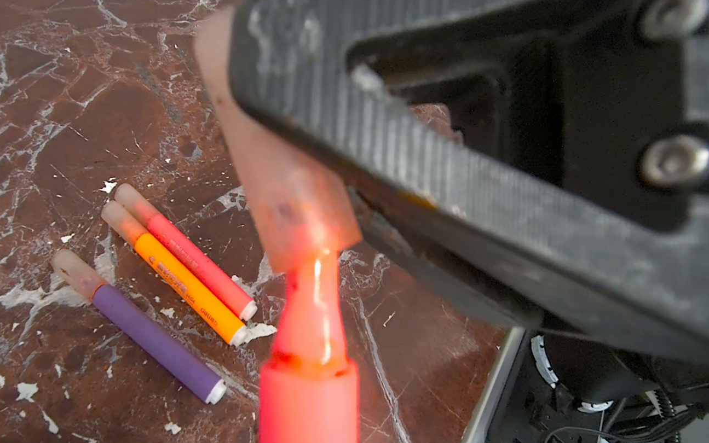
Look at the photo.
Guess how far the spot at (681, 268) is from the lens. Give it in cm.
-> 5 cm
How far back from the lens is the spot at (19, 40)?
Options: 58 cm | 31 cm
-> 31 cm
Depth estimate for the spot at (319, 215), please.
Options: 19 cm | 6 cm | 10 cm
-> 6 cm
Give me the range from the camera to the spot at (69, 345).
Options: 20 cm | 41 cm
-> 20 cm
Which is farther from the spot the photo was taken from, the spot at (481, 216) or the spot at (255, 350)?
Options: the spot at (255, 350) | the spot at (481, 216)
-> the spot at (255, 350)
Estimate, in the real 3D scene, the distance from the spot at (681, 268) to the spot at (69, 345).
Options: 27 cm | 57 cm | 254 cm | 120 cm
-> 27 cm
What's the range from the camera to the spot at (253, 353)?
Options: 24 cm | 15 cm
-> 24 cm
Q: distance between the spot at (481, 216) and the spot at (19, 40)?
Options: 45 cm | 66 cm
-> 45 cm
